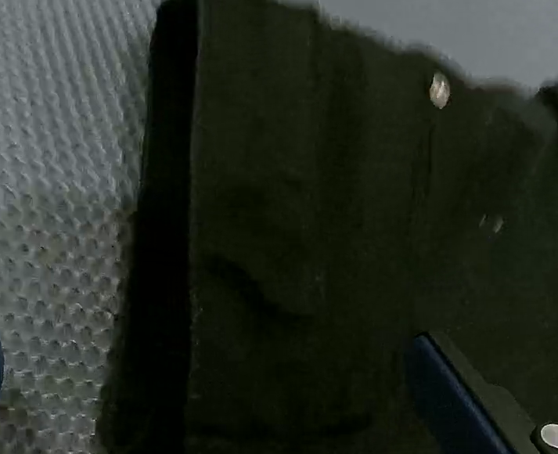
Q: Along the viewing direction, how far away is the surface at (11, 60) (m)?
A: 0.135 m
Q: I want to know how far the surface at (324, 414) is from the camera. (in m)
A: 0.122 m
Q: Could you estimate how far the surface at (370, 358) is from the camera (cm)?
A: 13.4 cm
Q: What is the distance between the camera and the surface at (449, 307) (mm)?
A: 162 mm
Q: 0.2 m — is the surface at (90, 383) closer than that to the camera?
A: yes
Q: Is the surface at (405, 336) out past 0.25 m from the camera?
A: no
